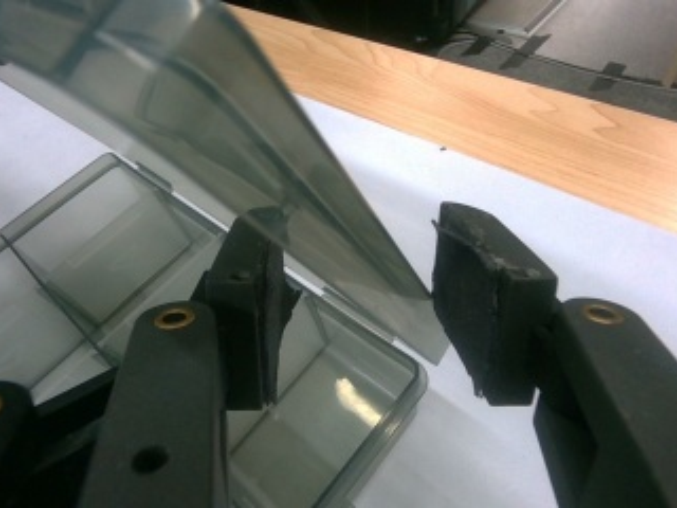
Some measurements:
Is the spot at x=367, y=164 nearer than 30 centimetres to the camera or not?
yes
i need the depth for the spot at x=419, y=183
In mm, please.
about 244 millimetres
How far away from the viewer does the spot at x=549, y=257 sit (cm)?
about 20.5 centimetres
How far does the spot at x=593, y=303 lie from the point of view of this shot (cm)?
about 7.7 centimetres
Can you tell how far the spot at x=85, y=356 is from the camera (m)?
about 0.212 metres
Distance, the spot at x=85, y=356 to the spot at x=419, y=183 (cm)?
about 18.5 centimetres
